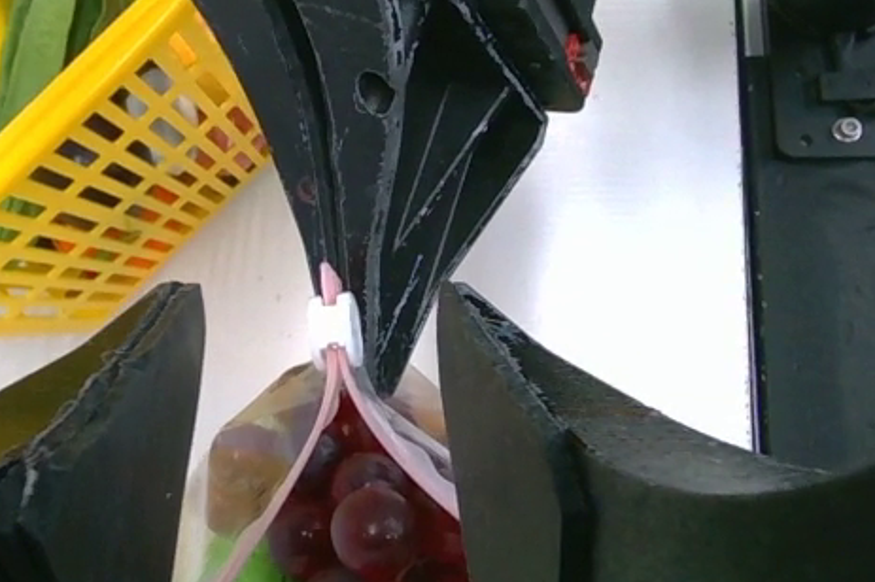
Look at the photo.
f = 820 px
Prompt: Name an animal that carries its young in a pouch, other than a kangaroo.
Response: A koala.

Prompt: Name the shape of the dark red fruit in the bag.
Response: The dark red fruit are round, like small balls.

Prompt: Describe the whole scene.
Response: Two black gripper jaws reach in from the bottom corners around a clear zip bag holding round, dark red fruit that look like grapes. Another black, scratched tool tip meets the bag near its white zip slider. A yellow plastic basket with colorful items inside sits at the upper left on a white surface, and dark equipment is on the right.

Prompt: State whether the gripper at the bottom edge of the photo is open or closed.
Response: The gripper is open, with a wide gap between its two black jaws.

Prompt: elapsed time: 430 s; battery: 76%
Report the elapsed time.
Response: The elapsed time is 430 s.

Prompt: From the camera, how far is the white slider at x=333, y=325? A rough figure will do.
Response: That's 0.18 metres.

